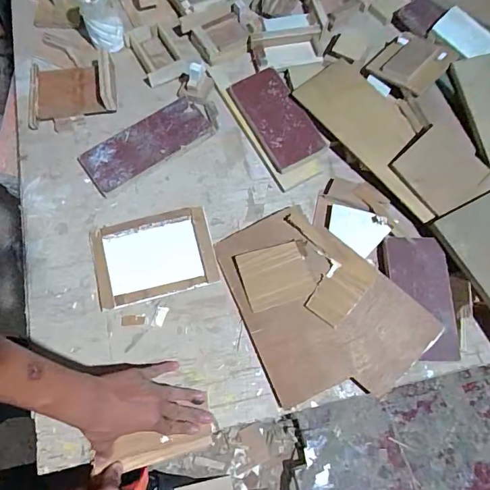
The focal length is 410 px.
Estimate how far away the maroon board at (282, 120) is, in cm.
71.5
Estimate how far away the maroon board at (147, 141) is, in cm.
71.2
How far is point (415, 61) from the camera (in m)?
0.75
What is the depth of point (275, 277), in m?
0.62
